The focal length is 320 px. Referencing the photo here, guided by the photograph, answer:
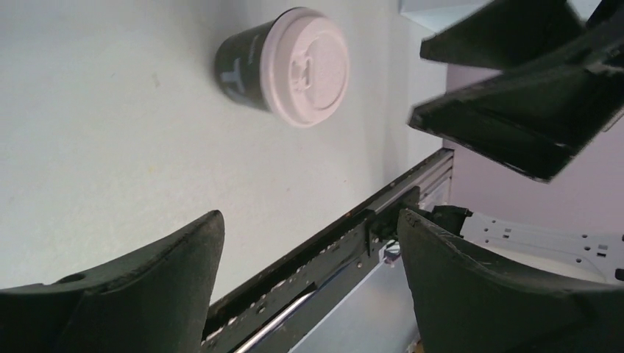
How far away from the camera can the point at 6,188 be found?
20.3 centimetres

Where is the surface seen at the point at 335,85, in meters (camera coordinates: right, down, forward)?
(0.019, -0.077, 0.265)

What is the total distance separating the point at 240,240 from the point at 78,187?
167mm

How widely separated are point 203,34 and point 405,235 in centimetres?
25.0

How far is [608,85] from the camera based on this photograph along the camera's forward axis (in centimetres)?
13.5

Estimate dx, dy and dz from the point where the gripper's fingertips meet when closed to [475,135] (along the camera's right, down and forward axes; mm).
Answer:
(92, -41, 26)

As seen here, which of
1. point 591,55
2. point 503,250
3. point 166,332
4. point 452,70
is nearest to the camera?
point 166,332

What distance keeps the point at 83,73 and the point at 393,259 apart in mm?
588

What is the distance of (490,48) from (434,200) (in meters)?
0.604

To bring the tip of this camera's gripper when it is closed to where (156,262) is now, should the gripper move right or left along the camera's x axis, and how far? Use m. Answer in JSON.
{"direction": "left", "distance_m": 0.041}

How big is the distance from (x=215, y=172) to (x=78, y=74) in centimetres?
13.6

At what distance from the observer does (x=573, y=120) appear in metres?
0.152

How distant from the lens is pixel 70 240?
0.768ft

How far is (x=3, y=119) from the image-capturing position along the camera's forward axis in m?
0.196

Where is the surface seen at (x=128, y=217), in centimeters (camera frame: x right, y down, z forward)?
(-15.5, 3.3, 26.2)

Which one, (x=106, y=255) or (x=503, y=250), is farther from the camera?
(x=503, y=250)

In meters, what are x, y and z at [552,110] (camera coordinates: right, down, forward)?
(0.116, -0.033, 0.153)

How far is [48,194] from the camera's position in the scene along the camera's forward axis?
0.219 m

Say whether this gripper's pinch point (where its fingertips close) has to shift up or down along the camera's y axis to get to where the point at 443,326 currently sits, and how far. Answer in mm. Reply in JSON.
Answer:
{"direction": "down", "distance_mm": 28}

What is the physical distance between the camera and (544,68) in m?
0.141

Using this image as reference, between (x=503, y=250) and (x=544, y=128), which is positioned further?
(x=503, y=250)

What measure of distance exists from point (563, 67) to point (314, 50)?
154 millimetres

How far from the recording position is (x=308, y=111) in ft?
0.801

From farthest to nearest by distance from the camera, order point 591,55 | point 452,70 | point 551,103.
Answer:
1. point 452,70
2. point 551,103
3. point 591,55

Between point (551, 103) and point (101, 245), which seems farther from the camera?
point (101, 245)

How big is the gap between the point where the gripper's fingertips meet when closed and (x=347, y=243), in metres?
0.390

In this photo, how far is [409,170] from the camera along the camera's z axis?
0.659 metres
